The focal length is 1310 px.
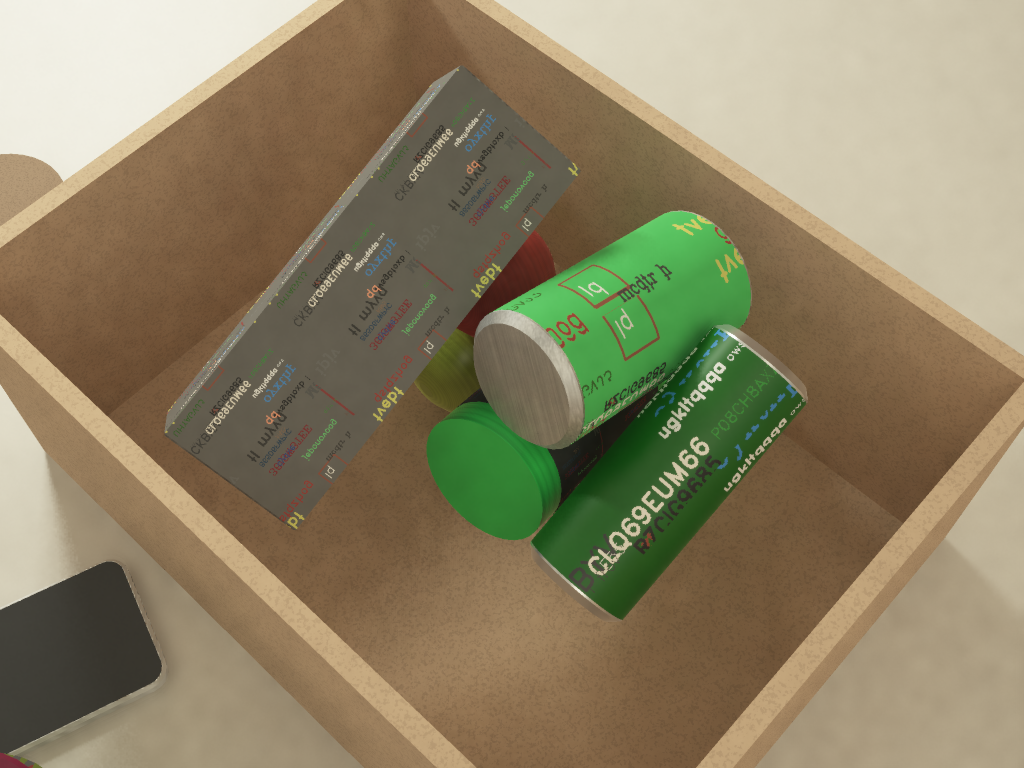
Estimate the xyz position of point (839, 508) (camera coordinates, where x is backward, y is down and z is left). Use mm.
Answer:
(-717, 68, -179)

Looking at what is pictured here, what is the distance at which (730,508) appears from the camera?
717mm

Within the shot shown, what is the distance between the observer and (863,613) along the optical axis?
522 millimetres

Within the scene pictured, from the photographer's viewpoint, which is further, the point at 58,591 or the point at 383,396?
the point at 58,591

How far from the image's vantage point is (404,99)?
30.68 inches

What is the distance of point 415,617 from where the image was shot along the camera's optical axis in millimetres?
686

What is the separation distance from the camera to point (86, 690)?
660 mm

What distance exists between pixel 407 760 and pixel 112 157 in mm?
315

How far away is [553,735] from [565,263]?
283 millimetres

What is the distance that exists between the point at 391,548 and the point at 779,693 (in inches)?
10.58

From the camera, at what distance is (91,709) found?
656 mm

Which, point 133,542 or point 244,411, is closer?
point 244,411

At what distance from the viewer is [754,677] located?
67.0 centimetres

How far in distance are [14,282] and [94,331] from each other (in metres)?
0.074

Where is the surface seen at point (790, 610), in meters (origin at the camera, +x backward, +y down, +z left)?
(-0.688, 0.119, -0.146)

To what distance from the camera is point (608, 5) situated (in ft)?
2.998

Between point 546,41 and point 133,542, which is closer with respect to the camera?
point 546,41

